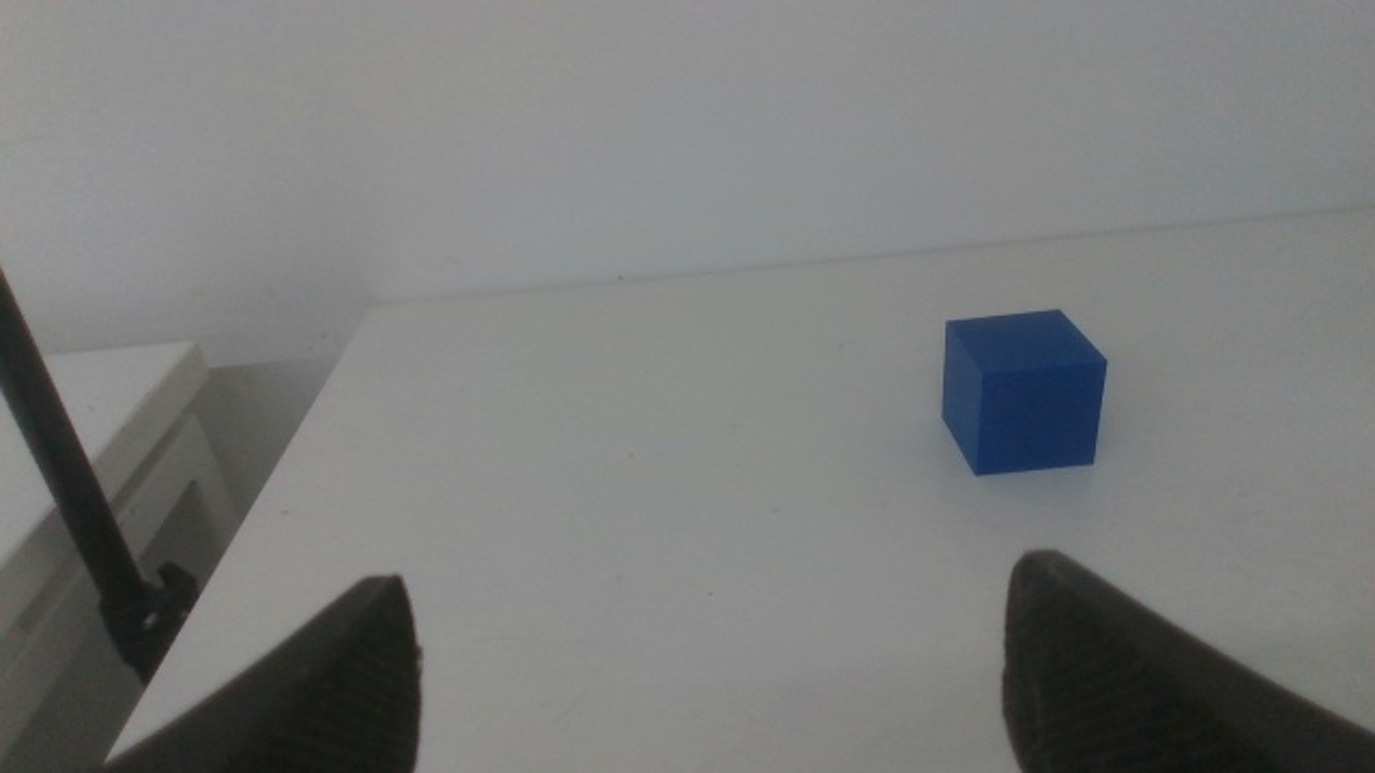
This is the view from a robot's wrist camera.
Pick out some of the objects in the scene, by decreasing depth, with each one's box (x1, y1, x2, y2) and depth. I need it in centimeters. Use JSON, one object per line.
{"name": "white cabinet", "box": [0, 344, 238, 760], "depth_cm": 57.7}
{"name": "black metal pole", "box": [0, 268, 196, 683], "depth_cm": 46.0}
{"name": "blue cube", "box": [943, 309, 1106, 475], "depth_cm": 38.1}

